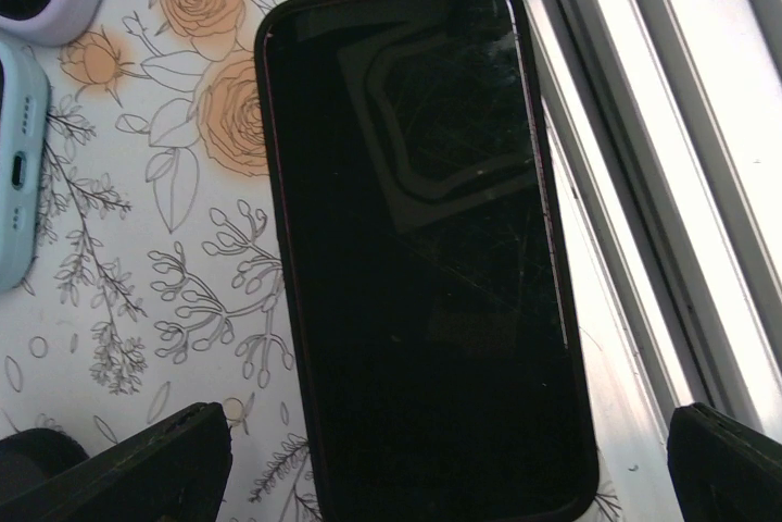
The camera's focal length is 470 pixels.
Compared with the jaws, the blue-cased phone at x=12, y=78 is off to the left.
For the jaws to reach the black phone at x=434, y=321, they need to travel 0.004m to the left, 0.003m up and 0.036m forward.
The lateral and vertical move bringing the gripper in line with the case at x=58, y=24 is 0.116m to the left and 0.076m up.
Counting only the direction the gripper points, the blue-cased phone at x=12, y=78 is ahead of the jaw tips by 0.069m.
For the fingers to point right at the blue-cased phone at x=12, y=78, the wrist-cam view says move up.
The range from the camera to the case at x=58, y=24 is 0.137m.
